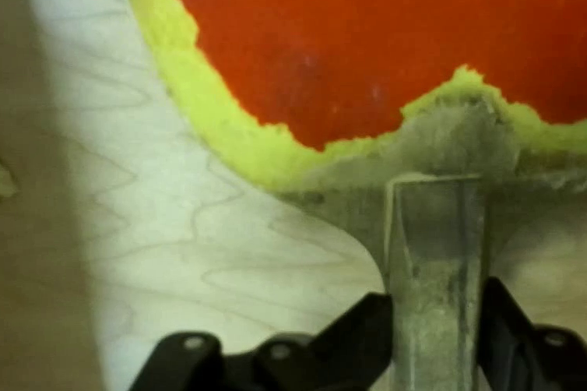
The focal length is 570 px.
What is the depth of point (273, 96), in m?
0.13
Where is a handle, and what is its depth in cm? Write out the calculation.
Pixel: (437, 225)
Edge pixels: (395, 308), (479, 308)
Size in pixels = 479 - 395 = 84 px
Actual size: about 2.2 cm
Distance = focal length * actual size / size in pixels = 570 * 2.2 / 84 = 14.9 cm
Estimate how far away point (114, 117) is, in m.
0.16
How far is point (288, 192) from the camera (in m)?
0.14
